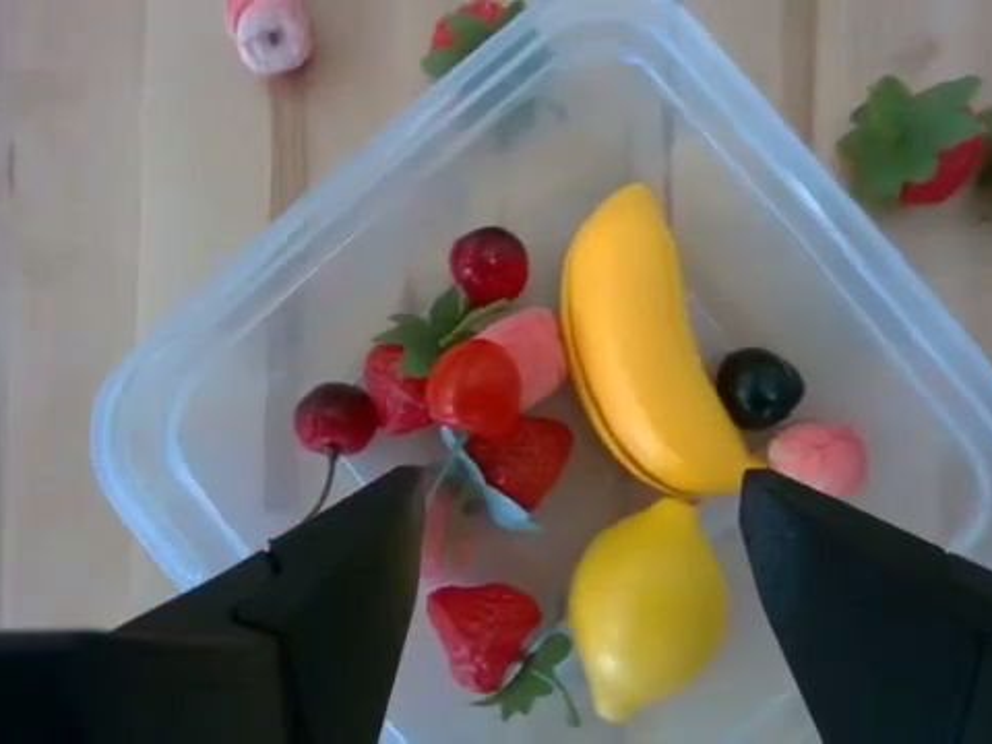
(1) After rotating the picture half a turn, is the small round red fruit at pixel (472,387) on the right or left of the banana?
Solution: Right.
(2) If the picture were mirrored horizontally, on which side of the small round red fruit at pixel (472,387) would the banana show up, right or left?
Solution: Left.
